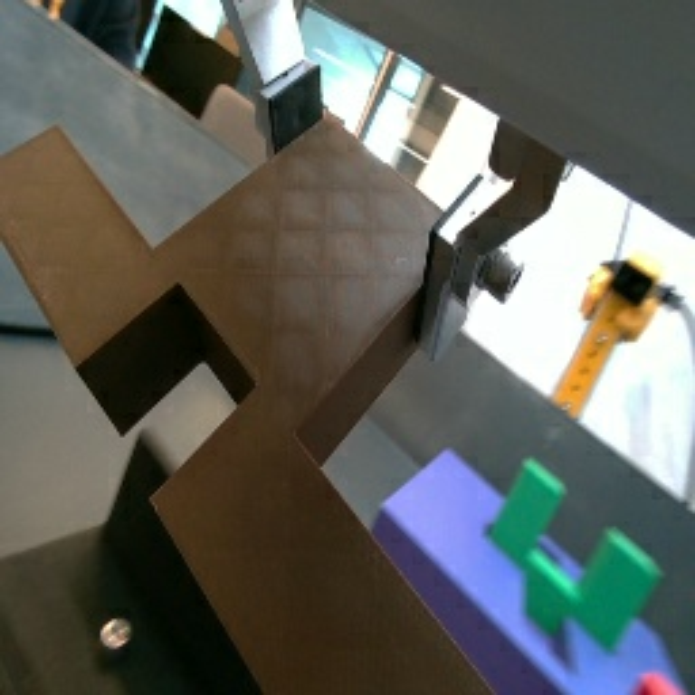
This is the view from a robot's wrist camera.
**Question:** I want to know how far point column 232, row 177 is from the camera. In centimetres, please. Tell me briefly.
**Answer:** The camera sees point column 232, row 177 at a depth of 54.3 centimetres.

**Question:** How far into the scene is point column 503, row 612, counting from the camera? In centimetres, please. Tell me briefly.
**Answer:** From the viewpoint of this photo, point column 503, row 612 is 25.7 centimetres away.

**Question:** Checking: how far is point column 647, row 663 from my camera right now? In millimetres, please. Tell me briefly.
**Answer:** The camera is separated from point column 647, row 663 by 333 millimetres.

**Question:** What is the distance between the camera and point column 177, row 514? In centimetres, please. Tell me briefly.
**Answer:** Point column 177, row 514 appears at a camera distance of 8.3 centimetres.

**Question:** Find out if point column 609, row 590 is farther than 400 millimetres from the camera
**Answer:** no

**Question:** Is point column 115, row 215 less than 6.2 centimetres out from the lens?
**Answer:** no

